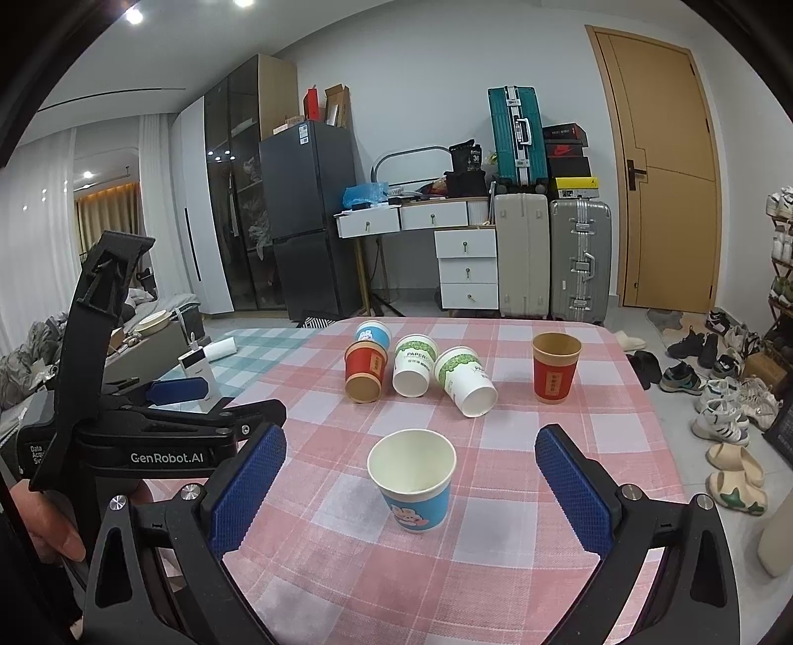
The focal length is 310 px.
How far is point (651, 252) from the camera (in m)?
1.65
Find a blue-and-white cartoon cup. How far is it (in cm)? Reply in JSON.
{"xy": [370, 330], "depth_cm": 55.7}
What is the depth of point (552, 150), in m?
1.37
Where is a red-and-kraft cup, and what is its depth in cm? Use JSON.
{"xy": [549, 377], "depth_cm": 37.9}
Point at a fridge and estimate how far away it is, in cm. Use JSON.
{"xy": [307, 162], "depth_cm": 167.4}
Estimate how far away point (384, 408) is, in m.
0.45
